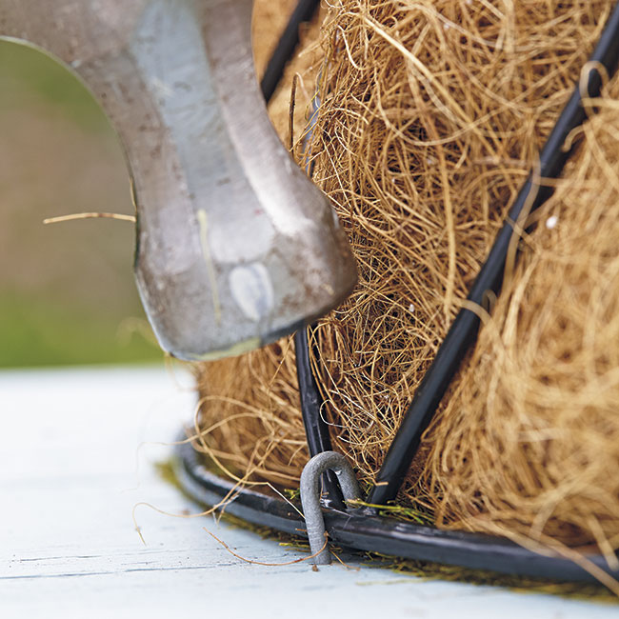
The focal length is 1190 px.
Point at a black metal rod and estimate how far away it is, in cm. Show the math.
Location: (315, 418)
Opposite edges: (296, 332), (334, 508)
Apparent span = √((334 − 296)² + (508 − 332)²) = 180 px
True span ≈ 3.8 cm
Distance from the camera = focal length × true span ÷ apparent span = 1190 × 3.8 ÷ 180 = 25.1 cm
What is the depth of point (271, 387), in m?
0.28
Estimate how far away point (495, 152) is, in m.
0.22
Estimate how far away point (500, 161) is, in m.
0.22
